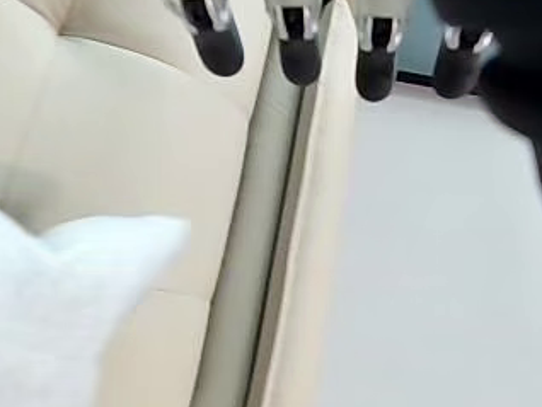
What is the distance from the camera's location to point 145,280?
27.8cm

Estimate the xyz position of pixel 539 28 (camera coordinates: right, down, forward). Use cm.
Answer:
(2.9, -1.9, 5.2)

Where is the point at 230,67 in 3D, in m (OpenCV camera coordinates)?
(-0.013, -0.046, 0.176)

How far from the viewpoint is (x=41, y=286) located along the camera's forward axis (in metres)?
0.236

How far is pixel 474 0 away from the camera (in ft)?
0.182

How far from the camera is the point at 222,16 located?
15.2 centimetres

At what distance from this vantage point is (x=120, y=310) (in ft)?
0.859

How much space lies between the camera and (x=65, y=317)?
243 mm

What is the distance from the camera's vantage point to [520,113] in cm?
6.1

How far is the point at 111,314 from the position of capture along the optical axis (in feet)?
0.839

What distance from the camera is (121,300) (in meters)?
0.260
